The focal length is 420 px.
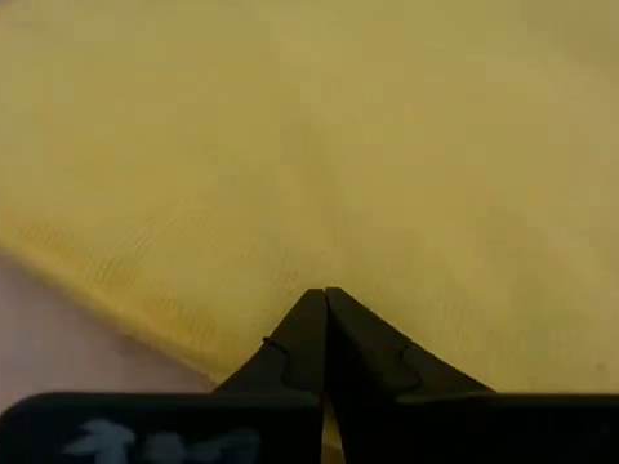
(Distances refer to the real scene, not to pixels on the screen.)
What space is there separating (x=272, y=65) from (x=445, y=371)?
11.7cm

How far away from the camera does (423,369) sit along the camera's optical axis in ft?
0.214

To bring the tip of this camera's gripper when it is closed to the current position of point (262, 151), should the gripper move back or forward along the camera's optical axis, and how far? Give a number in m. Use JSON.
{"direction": "forward", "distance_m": 0.021}

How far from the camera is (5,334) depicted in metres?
0.105

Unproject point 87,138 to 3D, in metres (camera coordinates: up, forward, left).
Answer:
(0.030, 0.128, 0.070)

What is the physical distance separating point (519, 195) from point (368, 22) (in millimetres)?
81

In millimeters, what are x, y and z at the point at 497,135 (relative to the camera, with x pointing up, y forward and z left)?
(31, 138, -60)

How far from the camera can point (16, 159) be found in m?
0.122

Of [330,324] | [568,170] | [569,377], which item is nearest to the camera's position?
[330,324]

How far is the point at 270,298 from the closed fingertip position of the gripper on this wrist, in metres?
0.015

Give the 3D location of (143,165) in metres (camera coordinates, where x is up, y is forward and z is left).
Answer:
(0.020, 0.125, 0.051)

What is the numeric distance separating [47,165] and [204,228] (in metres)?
0.054

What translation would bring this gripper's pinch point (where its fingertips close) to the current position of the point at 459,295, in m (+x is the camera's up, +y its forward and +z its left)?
(0.002, 0.007, -0.037)

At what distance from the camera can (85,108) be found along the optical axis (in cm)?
13.2

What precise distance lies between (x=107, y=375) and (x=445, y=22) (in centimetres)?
16.0

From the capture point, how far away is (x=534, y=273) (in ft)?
0.394

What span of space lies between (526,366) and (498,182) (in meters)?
0.054

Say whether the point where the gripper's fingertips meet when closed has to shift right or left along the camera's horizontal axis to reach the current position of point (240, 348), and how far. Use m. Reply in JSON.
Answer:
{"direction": "left", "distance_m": 0.021}

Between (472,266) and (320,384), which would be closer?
(320,384)

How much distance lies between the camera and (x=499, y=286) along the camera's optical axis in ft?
0.387

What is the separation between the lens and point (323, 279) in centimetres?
11.6

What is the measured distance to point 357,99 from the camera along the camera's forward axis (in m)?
0.141

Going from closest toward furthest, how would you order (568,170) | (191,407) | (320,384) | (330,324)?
1. (191,407)
2. (320,384)
3. (330,324)
4. (568,170)

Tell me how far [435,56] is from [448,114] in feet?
0.081

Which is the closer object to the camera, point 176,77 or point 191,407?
point 191,407

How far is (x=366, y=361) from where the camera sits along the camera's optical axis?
6.9 centimetres

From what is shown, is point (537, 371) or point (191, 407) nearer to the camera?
point (191, 407)
